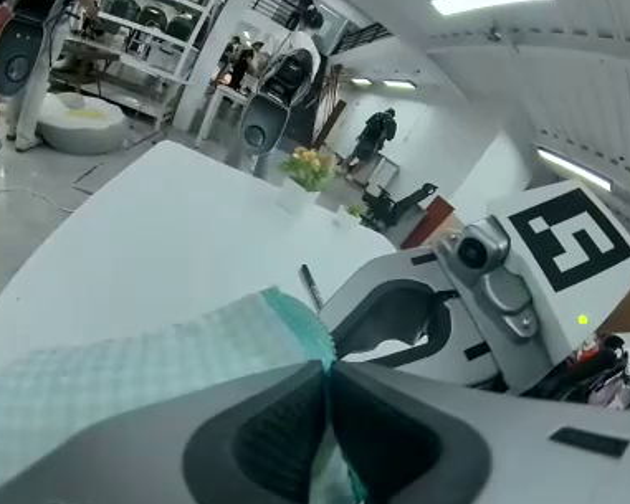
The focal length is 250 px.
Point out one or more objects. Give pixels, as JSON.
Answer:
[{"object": "pencil pouch", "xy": [124, 375]}]

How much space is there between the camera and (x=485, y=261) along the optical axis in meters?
0.115

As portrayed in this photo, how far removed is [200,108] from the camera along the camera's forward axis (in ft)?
10.000

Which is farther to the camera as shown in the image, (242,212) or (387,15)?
(387,15)

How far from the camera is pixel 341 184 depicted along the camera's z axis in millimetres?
4266

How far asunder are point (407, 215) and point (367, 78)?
366.2 centimetres

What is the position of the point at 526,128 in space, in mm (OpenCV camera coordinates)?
(3146, -1835, 2773)

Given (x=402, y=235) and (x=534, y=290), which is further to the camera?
(x=402, y=235)

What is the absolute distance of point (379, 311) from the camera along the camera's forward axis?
0.504 feet

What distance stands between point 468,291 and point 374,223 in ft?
11.537

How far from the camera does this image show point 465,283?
0.422 ft

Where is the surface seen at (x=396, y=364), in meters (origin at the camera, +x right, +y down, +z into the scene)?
(0.040, 0.056, 0.115)

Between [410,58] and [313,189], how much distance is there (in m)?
4.582

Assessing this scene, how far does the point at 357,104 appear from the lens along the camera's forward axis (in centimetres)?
553.1

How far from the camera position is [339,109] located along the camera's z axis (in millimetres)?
4592

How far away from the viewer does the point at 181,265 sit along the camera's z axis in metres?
0.267

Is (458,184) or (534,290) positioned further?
(458,184)

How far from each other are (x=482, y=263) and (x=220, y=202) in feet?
1.346
